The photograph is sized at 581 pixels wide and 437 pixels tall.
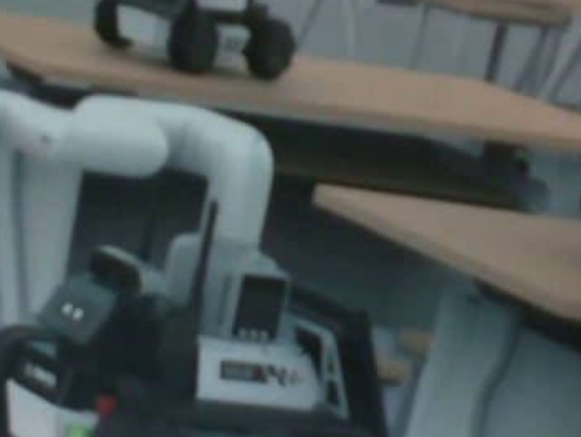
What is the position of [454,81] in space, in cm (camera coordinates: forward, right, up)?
(13.4, 2.2, 1.8)

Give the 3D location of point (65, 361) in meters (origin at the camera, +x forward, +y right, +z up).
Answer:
(0.145, -0.032, -0.021)

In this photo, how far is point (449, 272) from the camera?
135 millimetres

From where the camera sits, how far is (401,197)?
13.6 cm

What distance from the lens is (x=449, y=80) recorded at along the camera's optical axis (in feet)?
0.44

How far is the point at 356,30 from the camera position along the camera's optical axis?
0.14 meters

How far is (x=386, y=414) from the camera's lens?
0.14m

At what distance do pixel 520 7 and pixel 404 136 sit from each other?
0.02 metres

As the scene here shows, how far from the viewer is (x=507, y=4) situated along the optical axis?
5.22 inches

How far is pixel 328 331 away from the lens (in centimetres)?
13.9

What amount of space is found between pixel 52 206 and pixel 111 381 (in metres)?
0.03

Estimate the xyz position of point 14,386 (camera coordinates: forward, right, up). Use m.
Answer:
(0.148, -0.040, -0.024)

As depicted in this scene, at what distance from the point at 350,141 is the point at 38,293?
0.164 feet

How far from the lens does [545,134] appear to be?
132 millimetres

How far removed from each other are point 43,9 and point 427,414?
0.255 ft

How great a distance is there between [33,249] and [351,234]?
46 millimetres

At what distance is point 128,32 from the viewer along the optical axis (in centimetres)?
14.2

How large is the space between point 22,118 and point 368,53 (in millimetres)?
50
